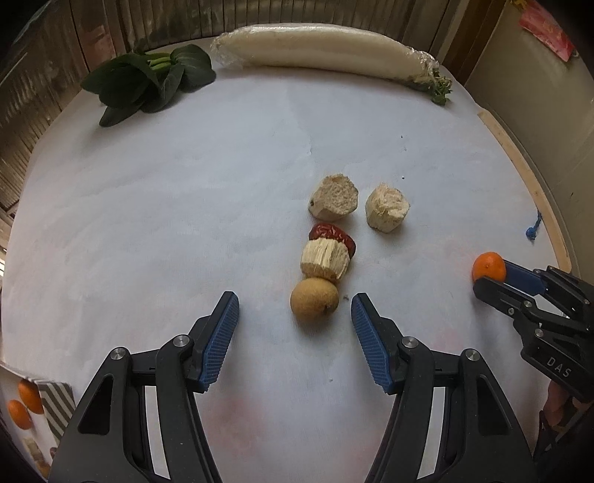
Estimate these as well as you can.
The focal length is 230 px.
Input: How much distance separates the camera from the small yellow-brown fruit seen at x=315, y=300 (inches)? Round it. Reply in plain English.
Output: The small yellow-brown fruit seen at x=315, y=300 lies at roughly 4 in from the camera.
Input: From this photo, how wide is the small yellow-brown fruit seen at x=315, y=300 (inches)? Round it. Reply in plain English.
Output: A gripper closing on the small yellow-brown fruit seen at x=315, y=300 needs an opening of about 1 in.
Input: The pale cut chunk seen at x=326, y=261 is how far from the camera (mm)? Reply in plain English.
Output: The pale cut chunk seen at x=326, y=261 sits 113 mm from the camera.
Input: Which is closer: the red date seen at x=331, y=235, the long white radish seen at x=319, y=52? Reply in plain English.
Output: Of the two, the red date seen at x=331, y=235 and the long white radish seen at x=319, y=52, the one nearest the camera is the red date.
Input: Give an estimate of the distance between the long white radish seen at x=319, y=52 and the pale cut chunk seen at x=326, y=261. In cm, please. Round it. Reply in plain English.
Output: The distance separating the long white radish seen at x=319, y=52 and the pale cut chunk seen at x=326, y=261 is roughly 26 cm.
